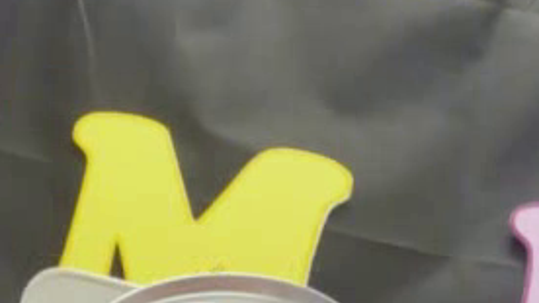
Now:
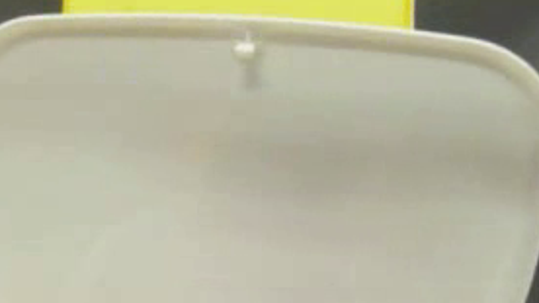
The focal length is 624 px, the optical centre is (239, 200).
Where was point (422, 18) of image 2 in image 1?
[313, 279]
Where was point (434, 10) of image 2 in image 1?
[322, 276]
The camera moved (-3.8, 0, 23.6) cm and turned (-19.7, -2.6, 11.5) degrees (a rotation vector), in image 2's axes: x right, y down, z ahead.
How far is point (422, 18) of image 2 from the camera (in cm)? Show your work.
Same point in image 1: (313, 279)
Lens distortion: too large to triangulate
Estimated depth ≈ 47.5 cm
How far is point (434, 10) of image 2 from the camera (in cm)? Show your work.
Same point in image 1: (322, 276)
Lens distortion: too large to triangulate
Estimated depth ≈ 47.2 cm
